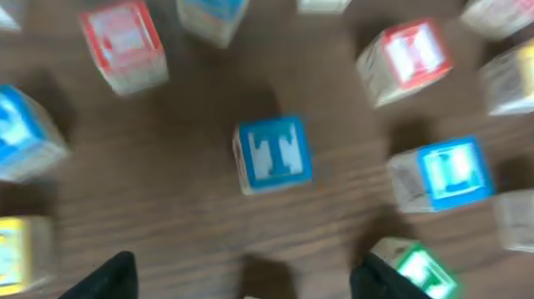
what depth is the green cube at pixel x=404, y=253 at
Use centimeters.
Approximately 16.9 centimeters.

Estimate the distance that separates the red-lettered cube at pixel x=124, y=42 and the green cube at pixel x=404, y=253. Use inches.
Around 6.4 inches, point to point.

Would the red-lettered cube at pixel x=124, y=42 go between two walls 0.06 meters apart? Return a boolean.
true

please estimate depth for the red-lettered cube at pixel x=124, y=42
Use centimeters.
17.0 centimeters, roughly.

